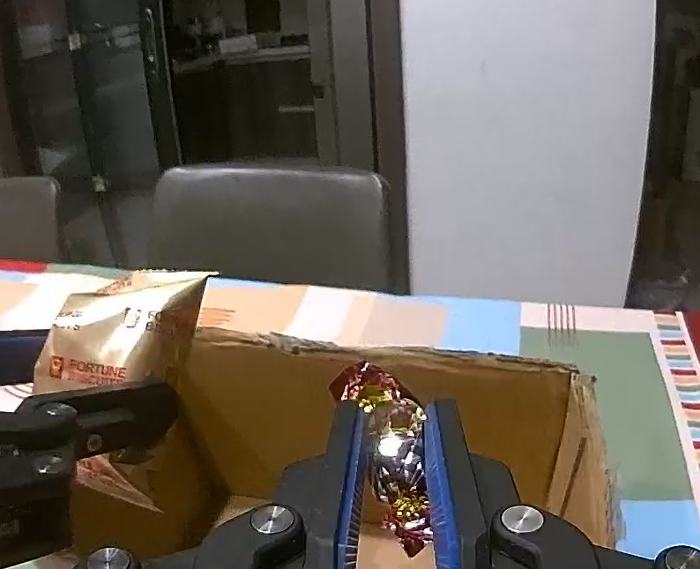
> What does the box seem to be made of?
Brown cardboard
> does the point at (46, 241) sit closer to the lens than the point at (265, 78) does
Yes.
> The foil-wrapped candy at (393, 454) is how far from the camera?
4.7 inches.
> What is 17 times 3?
It's 51
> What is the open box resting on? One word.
Table
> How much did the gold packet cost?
Can't tell from the photo
